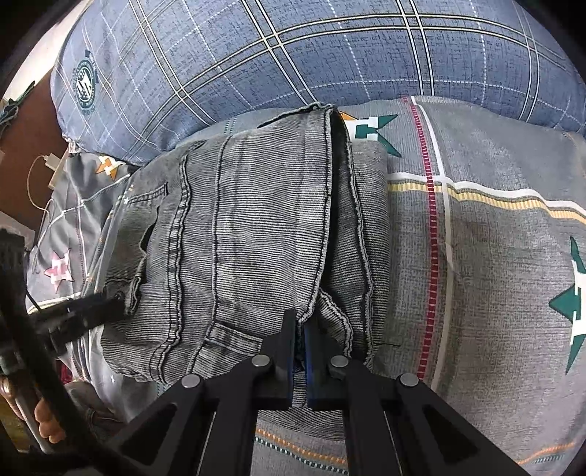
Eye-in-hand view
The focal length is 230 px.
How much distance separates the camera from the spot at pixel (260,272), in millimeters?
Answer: Somewhere near 117 millimeters.
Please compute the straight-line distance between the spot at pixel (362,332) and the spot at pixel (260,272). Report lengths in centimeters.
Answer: 6.0 centimeters or so.
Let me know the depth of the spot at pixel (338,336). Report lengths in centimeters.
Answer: The depth is 10.1 centimeters.
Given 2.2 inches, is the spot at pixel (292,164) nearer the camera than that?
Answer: no
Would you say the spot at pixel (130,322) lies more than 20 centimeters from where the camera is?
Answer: no
